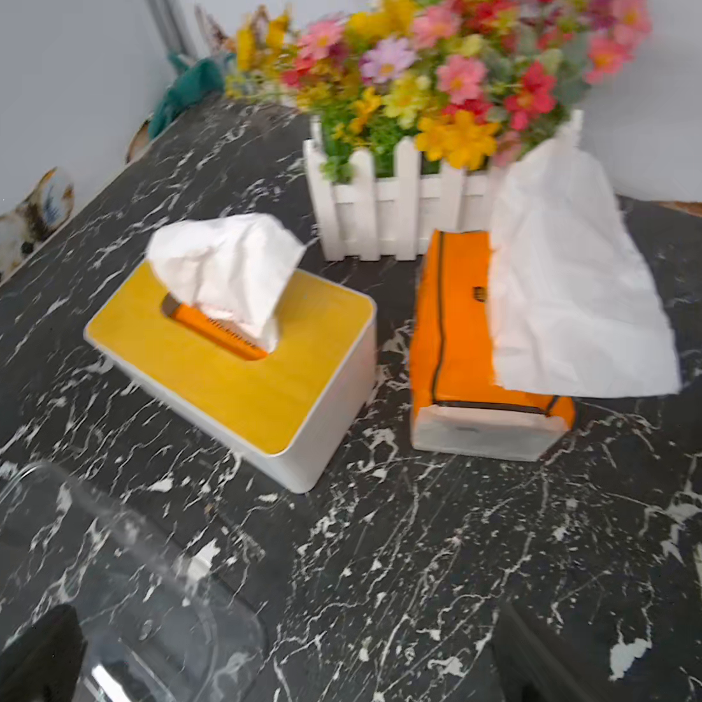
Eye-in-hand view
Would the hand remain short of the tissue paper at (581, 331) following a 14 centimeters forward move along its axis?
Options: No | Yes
Yes
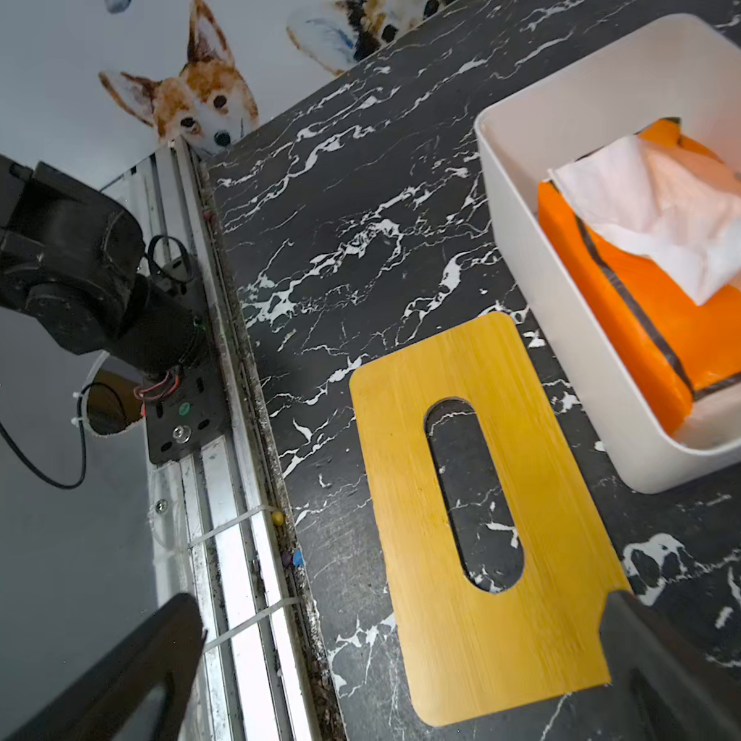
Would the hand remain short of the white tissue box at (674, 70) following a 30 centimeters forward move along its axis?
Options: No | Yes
No
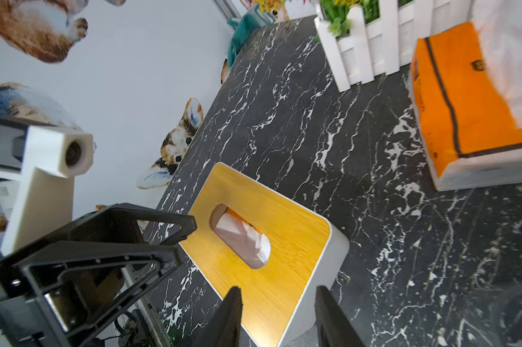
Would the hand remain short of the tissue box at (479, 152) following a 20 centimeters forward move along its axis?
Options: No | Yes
No
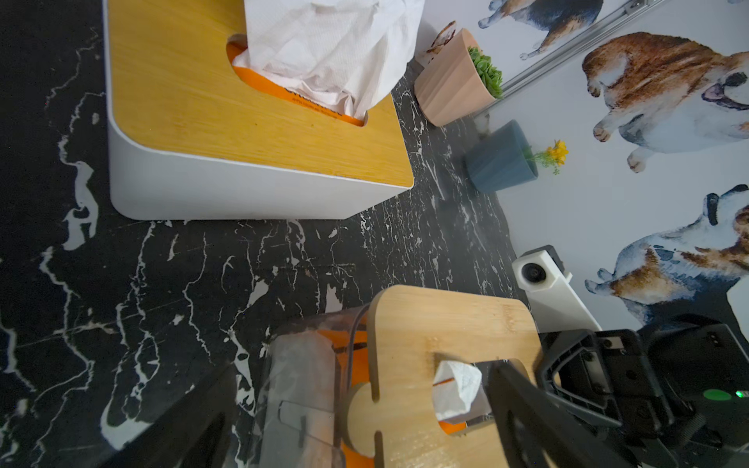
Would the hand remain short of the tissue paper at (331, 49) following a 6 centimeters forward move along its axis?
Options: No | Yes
Yes
